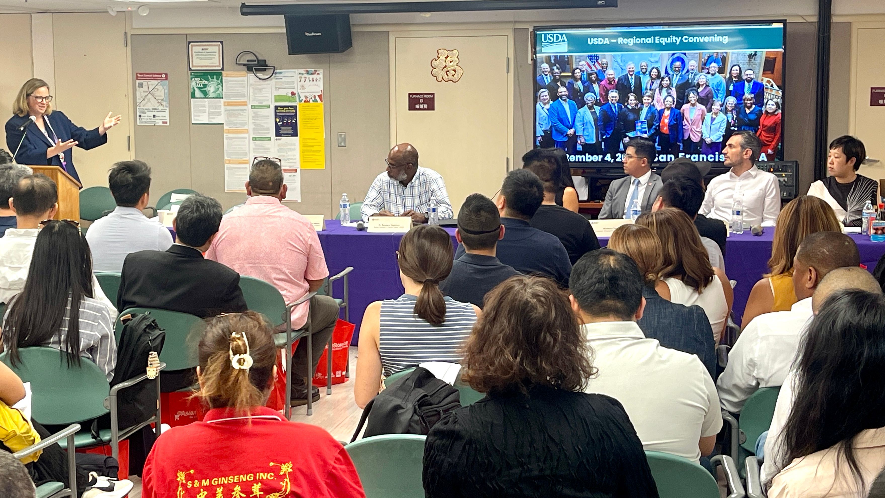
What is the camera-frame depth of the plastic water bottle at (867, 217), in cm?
511.7
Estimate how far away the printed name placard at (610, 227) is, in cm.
523.4
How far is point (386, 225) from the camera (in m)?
5.465
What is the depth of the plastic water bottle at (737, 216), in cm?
531.6
